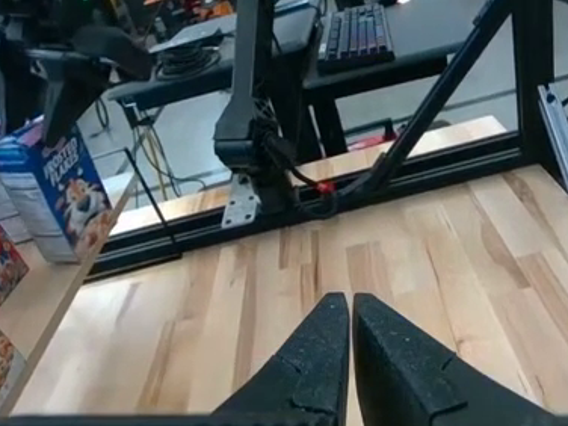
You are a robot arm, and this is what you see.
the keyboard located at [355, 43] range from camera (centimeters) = 104.9
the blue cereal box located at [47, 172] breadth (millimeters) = 88
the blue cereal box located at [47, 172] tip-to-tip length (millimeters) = 132
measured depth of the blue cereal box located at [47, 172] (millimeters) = 460
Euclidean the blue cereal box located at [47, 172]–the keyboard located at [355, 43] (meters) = 0.769
